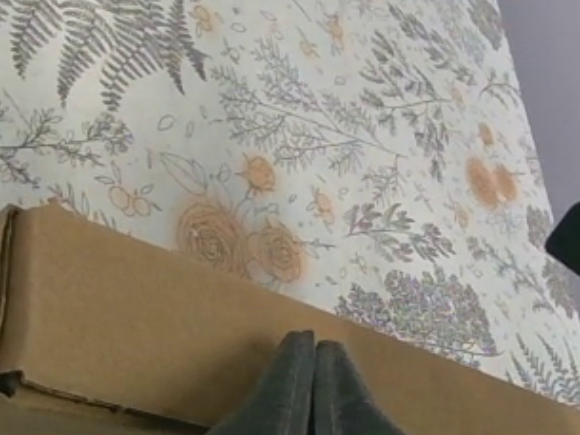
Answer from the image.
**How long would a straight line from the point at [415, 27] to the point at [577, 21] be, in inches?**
9.5 inches

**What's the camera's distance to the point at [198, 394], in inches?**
5.1 inches

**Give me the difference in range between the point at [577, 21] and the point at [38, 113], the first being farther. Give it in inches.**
17.3 inches

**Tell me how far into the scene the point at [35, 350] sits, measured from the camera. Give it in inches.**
4.4 inches

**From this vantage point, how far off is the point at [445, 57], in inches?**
23.7 inches

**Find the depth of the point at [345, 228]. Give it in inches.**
16.7 inches

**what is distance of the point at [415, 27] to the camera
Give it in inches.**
23.0 inches

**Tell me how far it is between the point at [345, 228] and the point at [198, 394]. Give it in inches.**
11.7 inches

